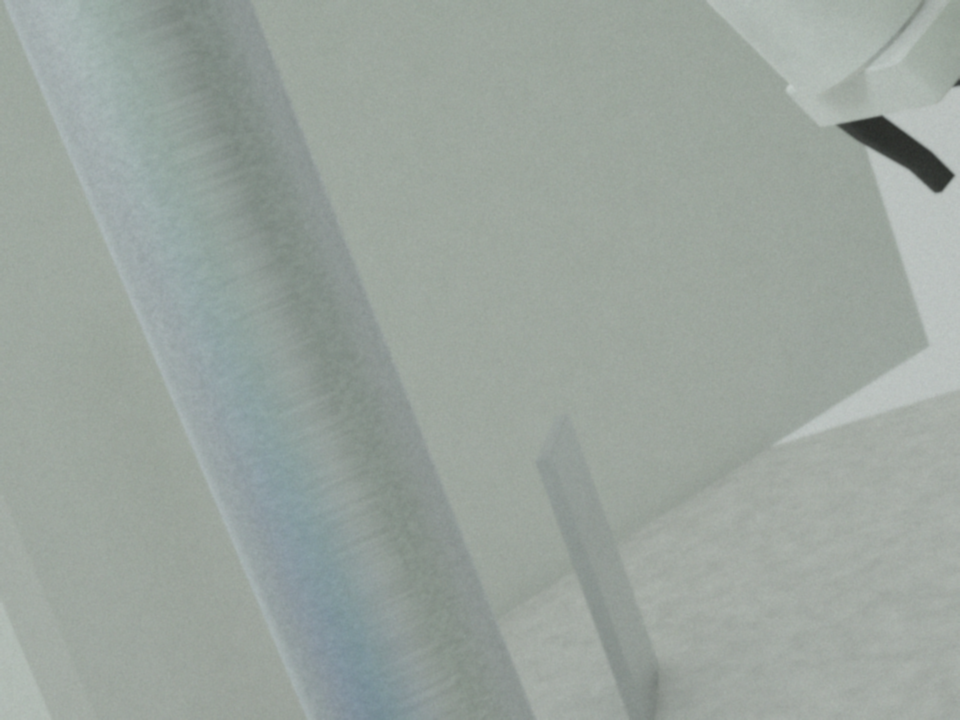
Is the spot at pixel (732, 686) or is the spot at pixel (443, 473) the farther one from the camera? Use a full sentence.
=> Of the pair the spot at pixel (732, 686) and the spot at pixel (443, 473), the one farther out is the spot at pixel (443, 473).
What is the direct line distance between the spot at pixel (468, 599) and the spot at pixel (268, 219) in m? Use a full sentence.
=> The spot at pixel (268, 219) lies at a distance from the spot at pixel (468, 599) of about 0.08 m.
the spot at pixel (762, 198) vs the spot at pixel (268, 219), which is further away
Use a full sentence.
=> Checking the spot at pixel (762, 198) against the spot at pixel (268, 219), the farther from the camera turns out to be the spot at pixel (762, 198).
Find the depth of the spot at pixel (357, 134). (Unit: m) Use a full sentence.
=> The spot at pixel (357, 134) has a depth from the camera of 3.83 m.
Tell me the distance from the viewpoint to the spot at pixel (841, 484). (Unit: m) Use a full sentence.
=> Looking through the camera, the spot at pixel (841, 484) is about 4.01 m away.
